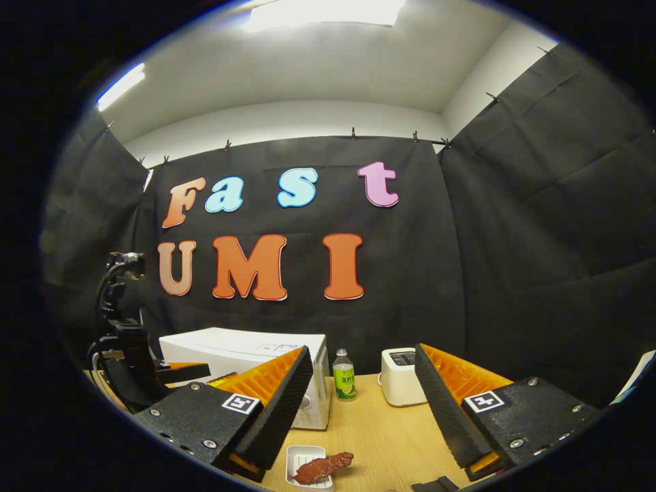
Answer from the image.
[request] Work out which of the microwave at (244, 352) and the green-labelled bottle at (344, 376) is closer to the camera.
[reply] the microwave
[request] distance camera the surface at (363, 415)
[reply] approx. 42.4cm
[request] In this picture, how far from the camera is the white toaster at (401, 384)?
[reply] approx. 44.2cm
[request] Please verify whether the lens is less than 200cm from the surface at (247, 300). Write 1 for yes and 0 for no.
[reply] 1
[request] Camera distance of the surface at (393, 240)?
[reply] approx. 91.0cm
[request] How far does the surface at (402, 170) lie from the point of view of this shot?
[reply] approx. 101.4cm
